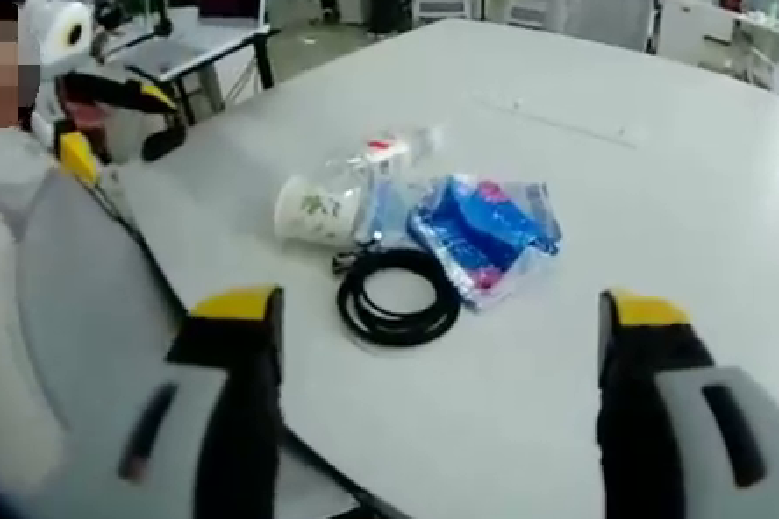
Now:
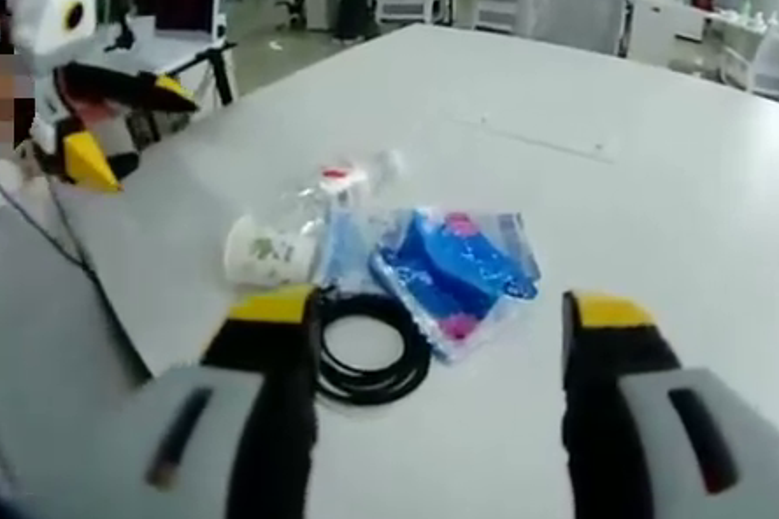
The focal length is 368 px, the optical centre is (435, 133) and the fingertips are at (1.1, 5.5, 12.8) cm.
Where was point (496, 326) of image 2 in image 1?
[520, 279]
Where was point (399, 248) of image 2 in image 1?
[435, 208]
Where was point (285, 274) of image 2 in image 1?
[331, 228]
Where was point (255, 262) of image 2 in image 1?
[304, 217]
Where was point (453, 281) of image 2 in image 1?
[484, 238]
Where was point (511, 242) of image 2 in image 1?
[537, 209]
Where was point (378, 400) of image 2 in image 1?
[410, 342]
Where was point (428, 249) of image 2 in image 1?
[463, 210]
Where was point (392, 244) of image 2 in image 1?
[429, 205]
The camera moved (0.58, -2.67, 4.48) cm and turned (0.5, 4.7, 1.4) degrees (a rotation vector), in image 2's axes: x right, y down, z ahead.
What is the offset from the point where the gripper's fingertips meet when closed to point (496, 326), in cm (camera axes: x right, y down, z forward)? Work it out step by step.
In image 1: (520, 279)
Lens distortion: too large to triangulate
Depth ≈ 29.3 cm
Right of the camera ≈ 5.4 cm
Down from the camera ≈ 17.3 cm
From the fingertips = (right, down, depth) - fingertips = (5.4, 17.3, 29.3) - (1.1, 5.5, 12.8) = (4.3, 11.8, 16.5) cm
Between the fingers? no
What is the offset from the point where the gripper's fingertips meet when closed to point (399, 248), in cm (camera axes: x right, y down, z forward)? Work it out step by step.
In image 1: (435, 208)
Lens distortion: too large to triangulate
Depth ≈ 34.7 cm
Right of the camera ≈ -3.6 cm
Down from the camera ≈ 11.3 cm
From the fingertips = (right, down, depth) - fingertips = (-3.6, 11.3, 34.7) - (1.1, 5.5, 12.8) = (-4.7, 5.8, 21.9) cm
Between the fingers? no
